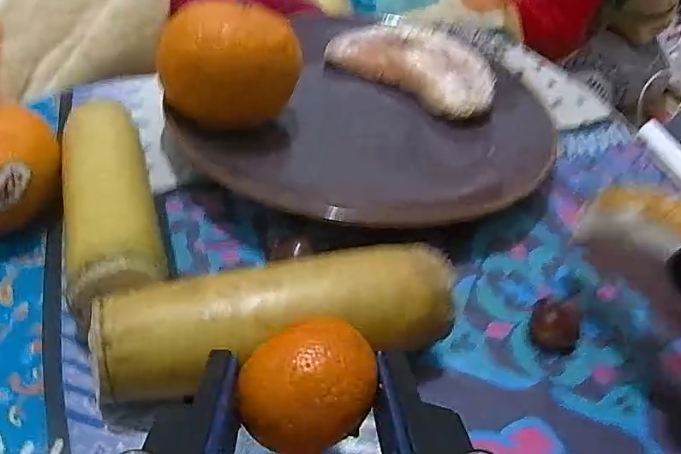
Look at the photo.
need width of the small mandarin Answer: approximately 3.3 cm
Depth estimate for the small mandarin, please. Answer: approximately 10.5 cm
